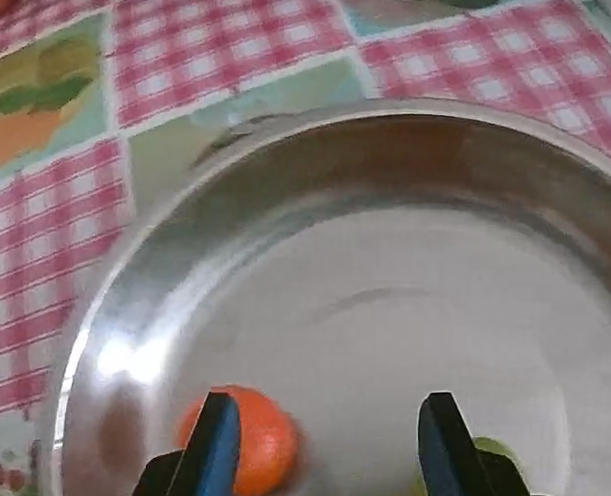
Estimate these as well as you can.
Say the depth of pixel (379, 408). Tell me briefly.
Roughly 18.1 cm from the viewpoint.

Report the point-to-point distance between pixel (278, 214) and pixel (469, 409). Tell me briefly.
Straight line: 9.9 cm.

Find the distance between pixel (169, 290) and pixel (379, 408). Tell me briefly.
Somewhere around 8.6 cm.

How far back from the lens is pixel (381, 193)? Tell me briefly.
That's 20.7 cm.

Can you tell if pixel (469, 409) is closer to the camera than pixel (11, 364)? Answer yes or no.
yes

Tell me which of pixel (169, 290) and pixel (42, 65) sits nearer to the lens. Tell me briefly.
Looks like pixel (169, 290).

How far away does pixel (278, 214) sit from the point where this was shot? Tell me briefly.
Estimated at 20.9 cm.

